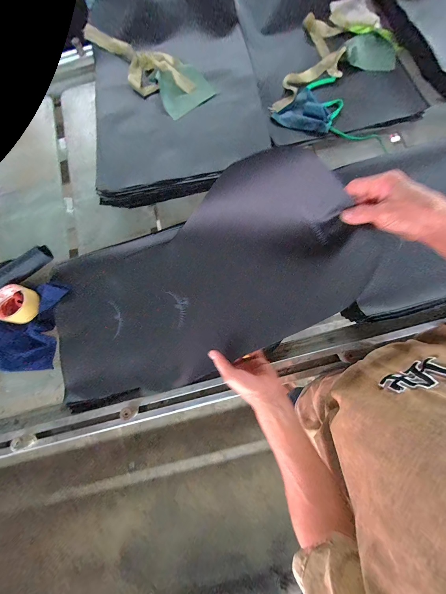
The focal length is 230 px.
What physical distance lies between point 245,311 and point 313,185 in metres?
0.268

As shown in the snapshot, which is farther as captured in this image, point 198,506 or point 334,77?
point 198,506

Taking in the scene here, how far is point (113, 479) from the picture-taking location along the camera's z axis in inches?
42.76

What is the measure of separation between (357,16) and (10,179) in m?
1.094

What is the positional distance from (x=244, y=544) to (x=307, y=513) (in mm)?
1035

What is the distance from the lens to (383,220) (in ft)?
0.969

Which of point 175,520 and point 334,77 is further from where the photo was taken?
point 175,520

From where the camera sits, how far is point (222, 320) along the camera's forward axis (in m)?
0.512

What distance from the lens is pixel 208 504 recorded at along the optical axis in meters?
1.052

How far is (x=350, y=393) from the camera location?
30.6 cm

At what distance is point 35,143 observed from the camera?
0.713 metres

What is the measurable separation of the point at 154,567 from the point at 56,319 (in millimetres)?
1209

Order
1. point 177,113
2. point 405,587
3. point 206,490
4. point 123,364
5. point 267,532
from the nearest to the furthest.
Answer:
1. point 405,587
2. point 123,364
3. point 177,113
4. point 267,532
5. point 206,490

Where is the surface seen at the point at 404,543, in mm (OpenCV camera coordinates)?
(122, 165, 157)

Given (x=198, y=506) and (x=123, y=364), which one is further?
(x=198, y=506)

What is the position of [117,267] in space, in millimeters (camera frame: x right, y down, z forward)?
(-239, -66, 532)

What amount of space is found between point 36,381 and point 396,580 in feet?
2.133

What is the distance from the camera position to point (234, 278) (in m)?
0.498

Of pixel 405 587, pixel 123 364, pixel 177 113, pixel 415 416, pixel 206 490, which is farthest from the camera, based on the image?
pixel 206 490

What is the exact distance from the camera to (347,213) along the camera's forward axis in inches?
13.30

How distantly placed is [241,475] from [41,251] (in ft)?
3.810

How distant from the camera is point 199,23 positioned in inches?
28.12

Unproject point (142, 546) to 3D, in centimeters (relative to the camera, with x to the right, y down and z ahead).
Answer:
(-35.0, 109.1, 102.3)
